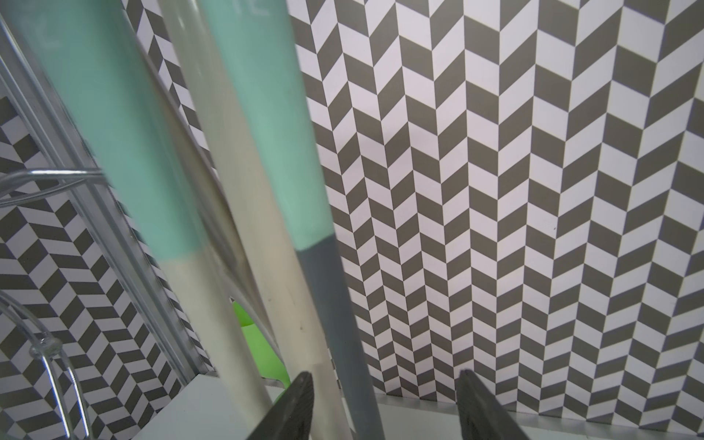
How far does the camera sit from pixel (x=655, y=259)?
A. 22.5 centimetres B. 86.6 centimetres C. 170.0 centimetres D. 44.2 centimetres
A
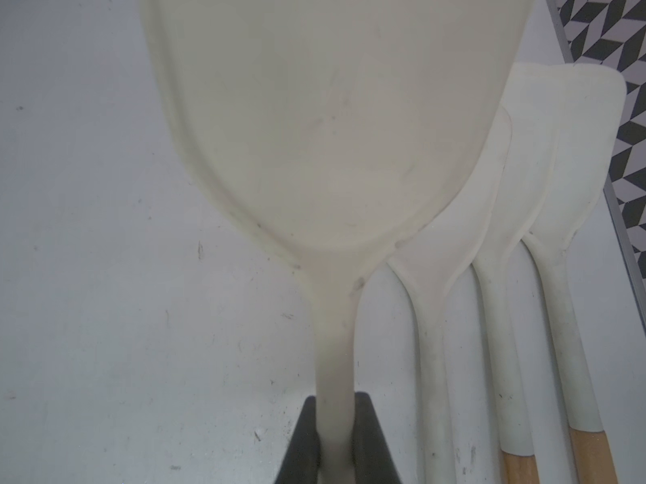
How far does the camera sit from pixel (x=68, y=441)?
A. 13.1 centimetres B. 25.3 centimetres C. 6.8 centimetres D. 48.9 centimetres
A
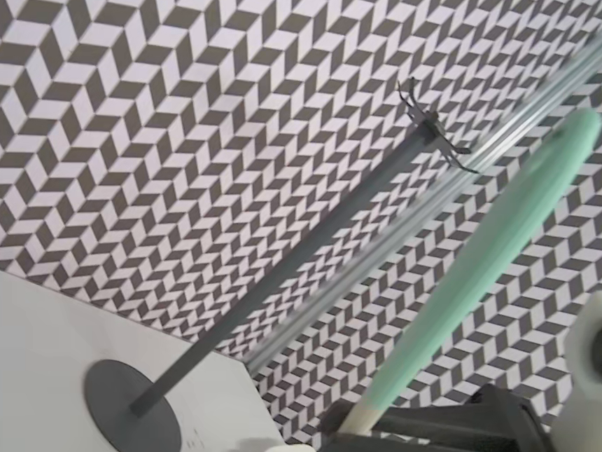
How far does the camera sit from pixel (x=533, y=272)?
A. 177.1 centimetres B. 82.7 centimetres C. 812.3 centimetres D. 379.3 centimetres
B
